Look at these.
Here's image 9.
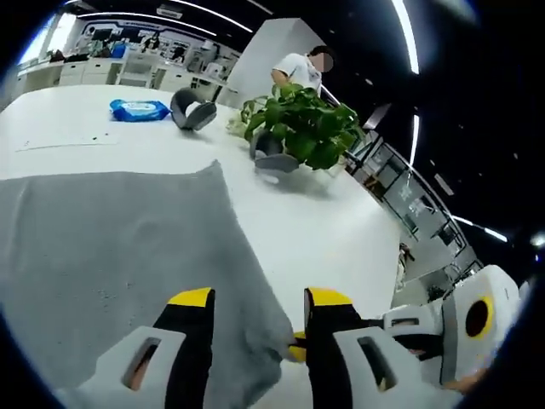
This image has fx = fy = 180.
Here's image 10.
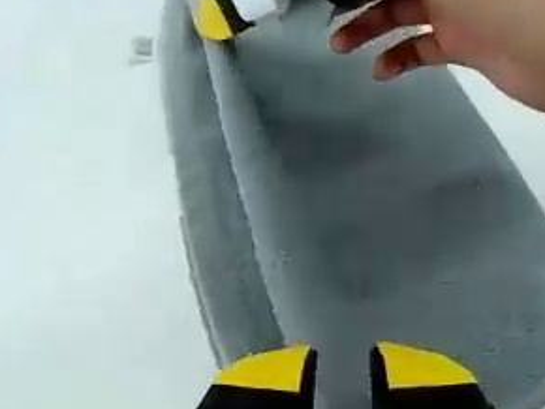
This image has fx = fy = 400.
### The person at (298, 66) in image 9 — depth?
42.8 inches.

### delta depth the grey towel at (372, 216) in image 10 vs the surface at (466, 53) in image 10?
2.6 inches.

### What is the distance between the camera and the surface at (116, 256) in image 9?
5.3 inches.

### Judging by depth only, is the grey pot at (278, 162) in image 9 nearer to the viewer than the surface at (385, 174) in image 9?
Yep.

